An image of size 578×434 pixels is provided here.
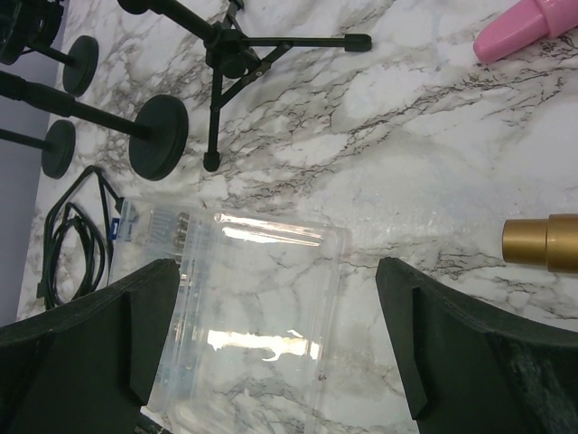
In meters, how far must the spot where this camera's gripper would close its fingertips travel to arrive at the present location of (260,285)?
0.18

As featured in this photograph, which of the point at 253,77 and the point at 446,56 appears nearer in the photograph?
the point at 446,56

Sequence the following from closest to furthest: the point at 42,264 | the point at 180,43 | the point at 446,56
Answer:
the point at 446,56
the point at 180,43
the point at 42,264

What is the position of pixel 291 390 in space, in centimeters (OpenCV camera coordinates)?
(0.0, 14.0, 28.9)

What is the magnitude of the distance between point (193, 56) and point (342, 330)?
367mm

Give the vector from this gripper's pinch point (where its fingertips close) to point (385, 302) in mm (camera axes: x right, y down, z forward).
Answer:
(43, 13, -11)

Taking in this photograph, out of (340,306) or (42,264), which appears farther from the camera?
(42,264)

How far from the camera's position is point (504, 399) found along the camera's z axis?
6.3 centimetres

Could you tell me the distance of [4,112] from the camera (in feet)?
2.28

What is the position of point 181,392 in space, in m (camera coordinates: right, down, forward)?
(-0.114, 0.180, 0.365)

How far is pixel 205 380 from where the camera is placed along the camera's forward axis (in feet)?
1.14

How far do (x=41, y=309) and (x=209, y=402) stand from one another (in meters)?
0.44

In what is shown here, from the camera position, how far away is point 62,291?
57.0cm

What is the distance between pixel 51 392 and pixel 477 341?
8.6 centimetres

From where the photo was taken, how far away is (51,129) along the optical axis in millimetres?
655

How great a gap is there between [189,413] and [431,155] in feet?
1.09

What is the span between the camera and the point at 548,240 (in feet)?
0.58

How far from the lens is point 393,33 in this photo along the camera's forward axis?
0.28m

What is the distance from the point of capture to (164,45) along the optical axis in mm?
481

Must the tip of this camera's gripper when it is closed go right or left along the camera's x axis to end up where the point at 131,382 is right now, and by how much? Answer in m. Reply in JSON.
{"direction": "left", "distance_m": 0.041}

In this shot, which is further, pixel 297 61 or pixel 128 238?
pixel 128 238

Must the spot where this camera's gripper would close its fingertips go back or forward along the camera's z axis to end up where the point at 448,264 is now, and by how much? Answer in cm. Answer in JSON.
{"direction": "forward", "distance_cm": 8.1}

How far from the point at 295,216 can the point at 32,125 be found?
715 millimetres

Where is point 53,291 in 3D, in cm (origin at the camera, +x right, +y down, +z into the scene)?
(-39.6, 12.1, 58.3)

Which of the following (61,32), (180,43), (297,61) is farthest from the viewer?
(61,32)

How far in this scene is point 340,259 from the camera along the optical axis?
278 millimetres

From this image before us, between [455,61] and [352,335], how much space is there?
0.686 ft
